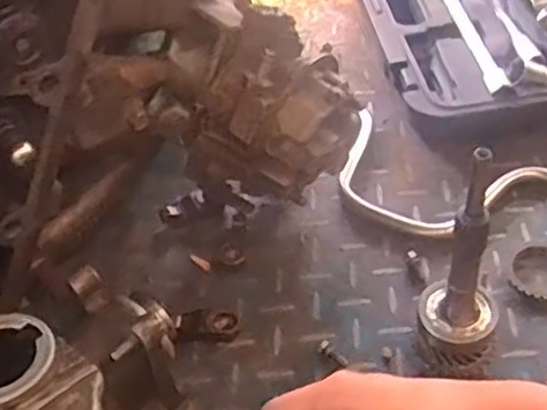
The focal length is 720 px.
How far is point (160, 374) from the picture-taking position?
43.2cm

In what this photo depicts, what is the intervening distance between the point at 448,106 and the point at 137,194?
0.273 meters

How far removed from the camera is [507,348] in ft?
1.566

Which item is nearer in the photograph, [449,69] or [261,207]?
[261,207]

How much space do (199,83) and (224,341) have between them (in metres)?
0.185

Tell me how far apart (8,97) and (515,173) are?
1.283 feet

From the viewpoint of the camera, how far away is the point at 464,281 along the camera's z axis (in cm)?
42.0

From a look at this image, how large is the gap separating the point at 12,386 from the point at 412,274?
284 mm

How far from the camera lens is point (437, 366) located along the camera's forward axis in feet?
1.501

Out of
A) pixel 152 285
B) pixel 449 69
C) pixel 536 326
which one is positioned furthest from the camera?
pixel 449 69

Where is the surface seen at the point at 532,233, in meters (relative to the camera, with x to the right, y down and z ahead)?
(0.205, 0.022, 0.554)

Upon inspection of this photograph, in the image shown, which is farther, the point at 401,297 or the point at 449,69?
the point at 449,69

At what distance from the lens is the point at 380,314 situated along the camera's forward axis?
0.507m

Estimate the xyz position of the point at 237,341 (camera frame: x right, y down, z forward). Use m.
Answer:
(-0.024, 0.095, 0.504)

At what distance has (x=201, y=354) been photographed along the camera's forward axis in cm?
49.8

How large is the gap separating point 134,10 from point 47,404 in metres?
0.257

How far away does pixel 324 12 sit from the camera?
0.809m

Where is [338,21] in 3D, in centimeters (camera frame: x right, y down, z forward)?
(7.2, -19.7, 79.3)

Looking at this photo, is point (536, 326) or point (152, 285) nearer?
point (536, 326)

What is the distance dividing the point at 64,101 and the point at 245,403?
0.701 ft

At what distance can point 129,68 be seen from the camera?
19.37 inches

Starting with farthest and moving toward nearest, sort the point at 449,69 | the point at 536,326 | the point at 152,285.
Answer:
the point at 449,69
the point at 152,285
the point at 536,326

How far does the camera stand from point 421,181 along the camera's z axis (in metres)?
0.605
